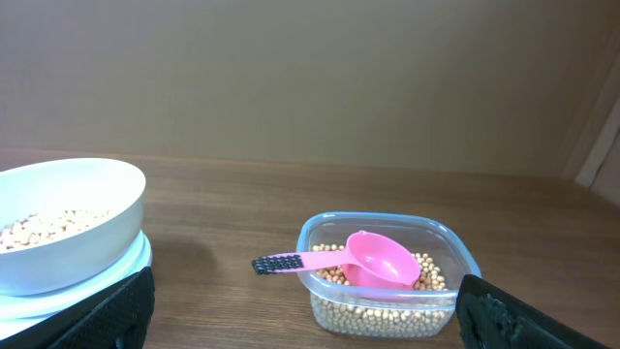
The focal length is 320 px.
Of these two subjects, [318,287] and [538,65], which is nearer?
[318,287]

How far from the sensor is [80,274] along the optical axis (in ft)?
0.86

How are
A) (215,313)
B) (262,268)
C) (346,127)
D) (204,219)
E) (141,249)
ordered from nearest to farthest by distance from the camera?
(262,268) < (215,313) < (141,249) < (204,219) < (346,127)

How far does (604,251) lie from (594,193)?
22.0cm

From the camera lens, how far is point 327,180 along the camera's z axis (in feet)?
1.89

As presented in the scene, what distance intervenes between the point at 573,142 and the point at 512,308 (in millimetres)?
724

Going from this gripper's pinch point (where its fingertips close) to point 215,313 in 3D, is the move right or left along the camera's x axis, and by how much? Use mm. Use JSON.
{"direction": "left", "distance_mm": 89}

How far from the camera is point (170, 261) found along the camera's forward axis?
1.198 feet

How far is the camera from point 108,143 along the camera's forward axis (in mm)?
628

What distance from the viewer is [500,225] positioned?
470 mm

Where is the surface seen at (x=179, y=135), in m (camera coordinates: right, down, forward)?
(-0.250, -0.076, 0.617)

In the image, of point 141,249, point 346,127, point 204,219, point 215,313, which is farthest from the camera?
point 346,127

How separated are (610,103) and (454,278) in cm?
54.6

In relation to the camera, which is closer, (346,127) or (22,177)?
(22,177)

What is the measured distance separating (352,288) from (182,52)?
19.64 inches

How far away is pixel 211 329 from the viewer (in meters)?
0.29

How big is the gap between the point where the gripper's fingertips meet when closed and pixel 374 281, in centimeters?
19.2

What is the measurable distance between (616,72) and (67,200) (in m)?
0.87

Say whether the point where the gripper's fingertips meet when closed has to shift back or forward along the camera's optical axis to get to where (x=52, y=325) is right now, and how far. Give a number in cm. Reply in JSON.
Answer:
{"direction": "back", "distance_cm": 3.3}

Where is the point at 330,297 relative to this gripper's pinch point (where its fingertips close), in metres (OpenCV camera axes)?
(0.019, 0.061, 0.150)

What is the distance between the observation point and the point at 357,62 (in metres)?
0.55

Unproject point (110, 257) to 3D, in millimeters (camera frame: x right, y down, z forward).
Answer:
(-177, 75, 282)

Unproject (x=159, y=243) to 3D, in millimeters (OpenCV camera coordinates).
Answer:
(-184, 87, 391)

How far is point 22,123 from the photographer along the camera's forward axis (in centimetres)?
61.1

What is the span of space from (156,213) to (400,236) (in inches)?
13.22

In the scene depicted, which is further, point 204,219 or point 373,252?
point 204,219

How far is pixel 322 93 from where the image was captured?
0.58m
